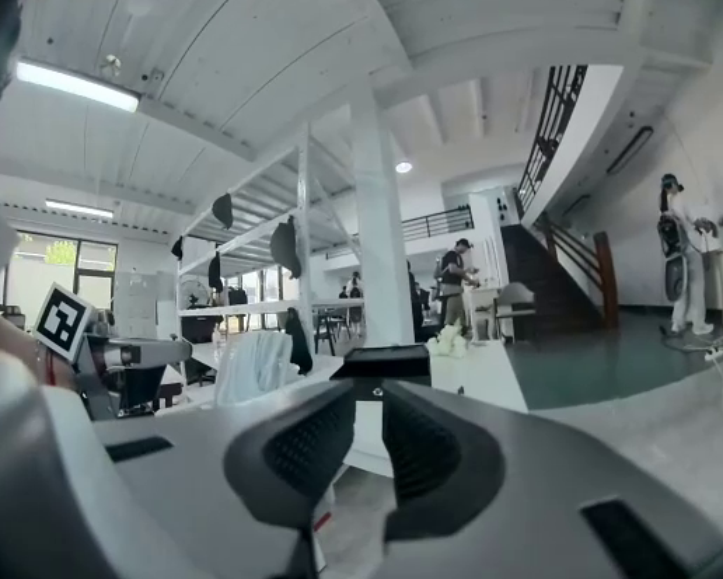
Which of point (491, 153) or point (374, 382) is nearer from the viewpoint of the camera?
point (374, 382)

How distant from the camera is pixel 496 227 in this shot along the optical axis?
2566mm

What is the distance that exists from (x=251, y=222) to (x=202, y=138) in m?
1.091

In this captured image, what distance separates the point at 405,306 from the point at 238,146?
243.9 centimetres

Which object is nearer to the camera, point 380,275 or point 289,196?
point 380,275

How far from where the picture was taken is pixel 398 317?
1.140 meters

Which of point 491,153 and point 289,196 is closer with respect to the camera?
point 289,196

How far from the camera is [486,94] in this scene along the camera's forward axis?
344.7cm

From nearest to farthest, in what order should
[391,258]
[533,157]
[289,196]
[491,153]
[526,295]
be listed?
[391,258] < [289,196] < [526,295] < [533,157] < [491,153]

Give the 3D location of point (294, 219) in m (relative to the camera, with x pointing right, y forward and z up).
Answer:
(-0.307, 0.911, 0.319)

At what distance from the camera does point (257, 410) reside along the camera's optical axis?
0.068 meters

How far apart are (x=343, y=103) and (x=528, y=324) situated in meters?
3.238

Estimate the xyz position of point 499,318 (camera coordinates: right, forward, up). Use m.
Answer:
(1.740, 2.371, -0.392)

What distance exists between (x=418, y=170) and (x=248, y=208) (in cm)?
605.4

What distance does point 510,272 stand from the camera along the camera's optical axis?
8.165 feet

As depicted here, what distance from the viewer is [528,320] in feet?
7.488

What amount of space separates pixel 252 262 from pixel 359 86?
69.21 inches

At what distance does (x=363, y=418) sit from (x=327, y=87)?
2301 mm

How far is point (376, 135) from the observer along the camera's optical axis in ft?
4.023

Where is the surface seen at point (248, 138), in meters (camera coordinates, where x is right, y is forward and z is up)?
(-1.273, 1.857, 1.666)

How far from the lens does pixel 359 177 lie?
1.281m

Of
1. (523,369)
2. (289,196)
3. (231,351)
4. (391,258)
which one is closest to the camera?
(231,351)

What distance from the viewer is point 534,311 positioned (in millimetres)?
1969
